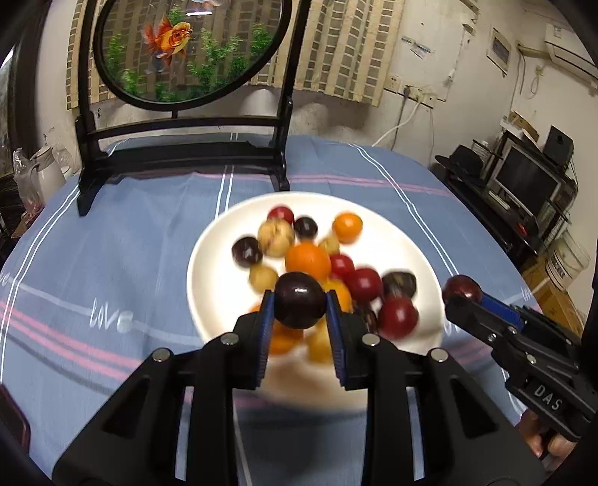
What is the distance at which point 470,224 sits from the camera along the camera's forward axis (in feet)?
1.26

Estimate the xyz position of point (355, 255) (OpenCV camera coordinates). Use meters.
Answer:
(0.066, 0.022, 0.266)

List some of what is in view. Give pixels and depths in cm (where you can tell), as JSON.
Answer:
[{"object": "white kettle", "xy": [45, 172]}, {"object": "dark purple plum", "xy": [299, 299], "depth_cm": 11.8}, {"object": "round goldfish panel", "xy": [186, 48]}, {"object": "monitor", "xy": [531, 179]}, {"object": "white plate", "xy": [224, 239], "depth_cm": 23.1}]

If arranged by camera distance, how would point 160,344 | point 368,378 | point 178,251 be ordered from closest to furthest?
point 368,378
point 160,344
point 178,251

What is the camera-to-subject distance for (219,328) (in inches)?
6.31

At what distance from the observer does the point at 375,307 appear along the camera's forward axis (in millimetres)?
197

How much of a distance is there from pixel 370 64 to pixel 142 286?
1002mm

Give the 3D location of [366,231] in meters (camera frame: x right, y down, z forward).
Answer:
(0.087, -0.007, 0.290)

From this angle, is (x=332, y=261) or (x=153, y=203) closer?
(x=332, y=261)

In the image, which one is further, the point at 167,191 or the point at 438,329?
the point at 167,191

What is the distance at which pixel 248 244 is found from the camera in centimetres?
21.9

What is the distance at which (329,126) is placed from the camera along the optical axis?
3.196 ft

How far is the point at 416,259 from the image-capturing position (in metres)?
0.25

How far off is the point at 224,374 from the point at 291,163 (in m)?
0.40

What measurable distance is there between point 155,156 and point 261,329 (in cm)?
35.0

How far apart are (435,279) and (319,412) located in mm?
183

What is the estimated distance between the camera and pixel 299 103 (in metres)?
0.88

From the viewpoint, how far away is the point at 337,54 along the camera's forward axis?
63.4 centimetres
